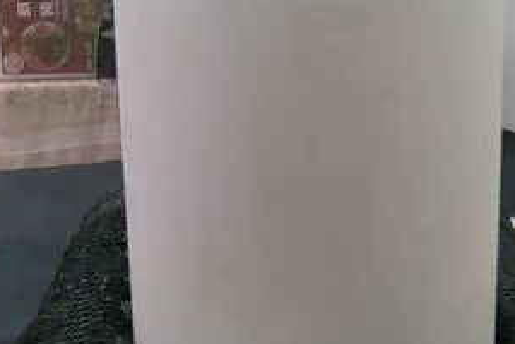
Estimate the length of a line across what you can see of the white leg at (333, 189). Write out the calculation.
True size ≈ 3.3 cm
Edges: (125, 189), (498, 189)
Size in the image = 498 − 125 = 373 px
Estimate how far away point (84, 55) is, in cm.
117.7
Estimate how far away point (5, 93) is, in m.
1.15
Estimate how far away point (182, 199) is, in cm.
5.7
